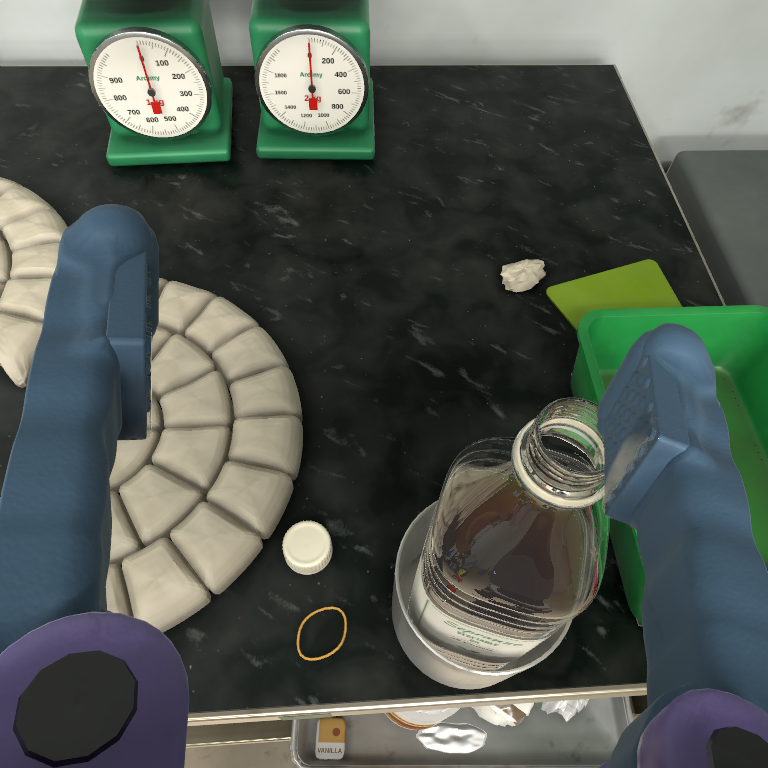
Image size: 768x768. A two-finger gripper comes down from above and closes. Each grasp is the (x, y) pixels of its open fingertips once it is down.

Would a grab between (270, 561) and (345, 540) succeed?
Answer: Yes

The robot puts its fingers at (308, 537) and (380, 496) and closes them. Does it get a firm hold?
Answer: No

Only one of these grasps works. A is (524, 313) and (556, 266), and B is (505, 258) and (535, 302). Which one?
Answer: B

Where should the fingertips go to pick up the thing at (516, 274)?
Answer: [[500, 254], [542, 305]]

